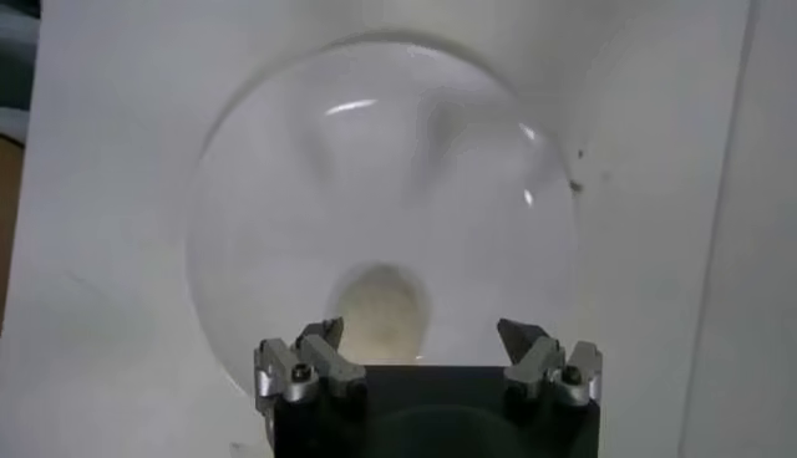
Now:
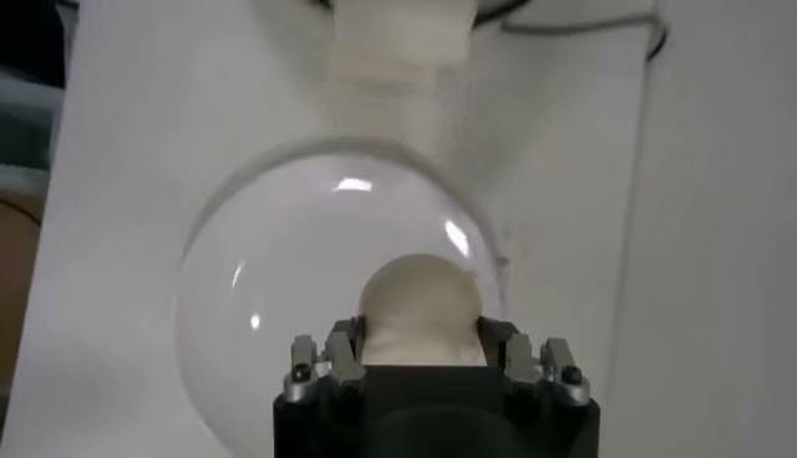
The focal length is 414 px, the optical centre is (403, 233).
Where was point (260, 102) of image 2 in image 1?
[287, 41]
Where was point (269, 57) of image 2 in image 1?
out of view
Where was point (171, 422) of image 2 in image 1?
[183, 379]
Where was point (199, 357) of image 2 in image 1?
[214, 312]
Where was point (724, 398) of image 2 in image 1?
[769, 386]
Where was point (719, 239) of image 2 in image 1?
[775, 215]
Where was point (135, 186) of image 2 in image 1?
[150, 126]
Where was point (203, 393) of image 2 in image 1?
[217, 351]
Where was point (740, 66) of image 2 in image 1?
out of view
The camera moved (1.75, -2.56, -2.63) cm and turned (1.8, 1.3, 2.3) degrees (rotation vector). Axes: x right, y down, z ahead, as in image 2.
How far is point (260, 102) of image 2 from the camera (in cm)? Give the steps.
Match in image 1: (287, 41)
Lens distortion: small
With the camera's turn undone = (287, 41) rotated by (-1.8, -1.3, -2.3) degrees = (271, 60)
Parallax in y = 60 − 102 = -42 px
Pixels from centre = 60 − 233 = -173 px
Depth = (focal length × move down − pixels from centre × move ahead) / parallax = (414 × (-2.56) − (-173) × (-2.63)) / (-42) = (-1059.84 − 454.99) / (-42) = -1514.83 / (-42) = 36.1 cm
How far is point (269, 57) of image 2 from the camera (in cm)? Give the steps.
Match in image 1: out of view, so can't triangulate
Depth ≈ 35.7 cm
